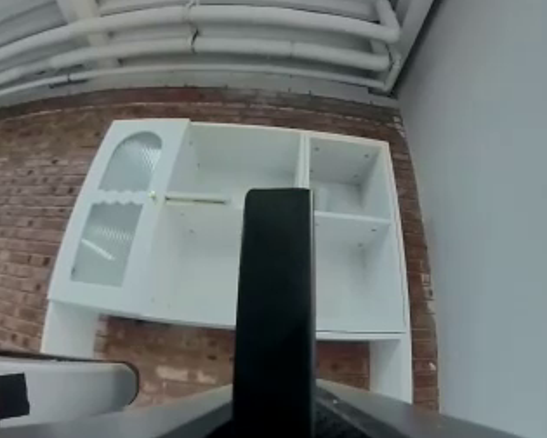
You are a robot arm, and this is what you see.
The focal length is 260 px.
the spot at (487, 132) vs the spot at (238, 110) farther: spot at (238, 110)
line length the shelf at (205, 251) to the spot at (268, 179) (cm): 38
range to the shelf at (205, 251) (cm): 93
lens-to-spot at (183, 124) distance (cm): 86
